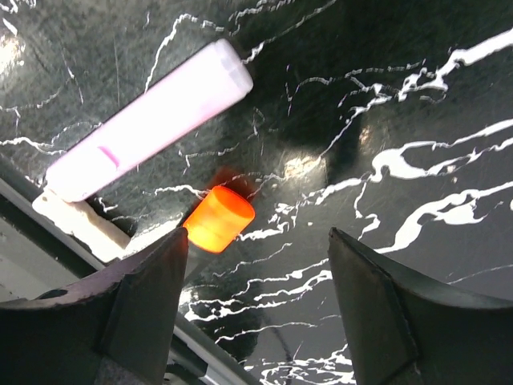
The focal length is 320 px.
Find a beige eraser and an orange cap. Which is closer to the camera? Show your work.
Beige eraser: pixel (77, 220), depth ≈ 17.7 cm
Orange cap: pixel (223, 214), depth ≈ 15.7 cm
Comparison: 15.7 < 17.7
Closer to the camera: orange cap
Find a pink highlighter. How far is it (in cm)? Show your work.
Position in the image: (212, 80)
Endpoints: (130, 103), (161, 149)
Apparent span = sqrt((161 - 130)^2 + (149 - 103)^2) = 55 px
Actual span ≈ 2.3 cm
Depth = focal length * actual span / apparent span = 320 * 2.3 / 55 = 13.4 cm
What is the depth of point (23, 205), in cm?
20.2
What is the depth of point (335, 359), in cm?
25.9
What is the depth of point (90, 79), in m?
0.141
